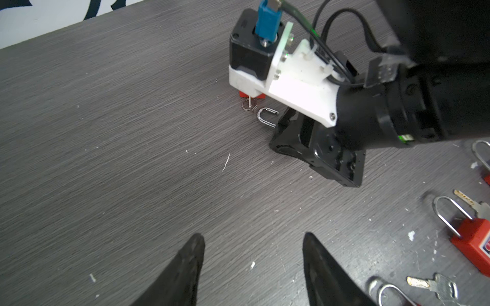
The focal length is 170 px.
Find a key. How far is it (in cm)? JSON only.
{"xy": [441, 285], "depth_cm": 19.2}
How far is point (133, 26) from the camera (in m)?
0.303
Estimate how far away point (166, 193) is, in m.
0.218
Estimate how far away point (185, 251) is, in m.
0.077
